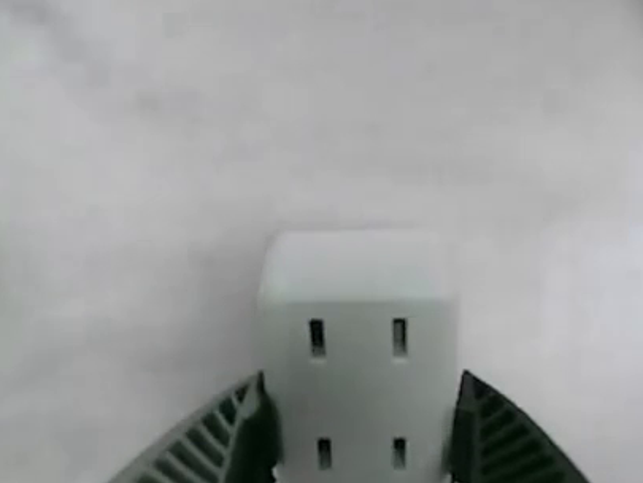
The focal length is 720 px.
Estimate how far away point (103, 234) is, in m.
0.102
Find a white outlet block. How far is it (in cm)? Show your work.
Position in the image: (358, 302)
Edge pixels: (267, 385), (459, 375)
Apparent size = √((459 - 267)² + (385 - 375)²) = 192 px
Actual size ≈ 2.8 cm
Depth = focal length · actual size / apparent size = 720 · 2.8 / 192 = 10.5 cm
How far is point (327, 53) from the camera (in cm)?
8.8
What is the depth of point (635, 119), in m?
0.095
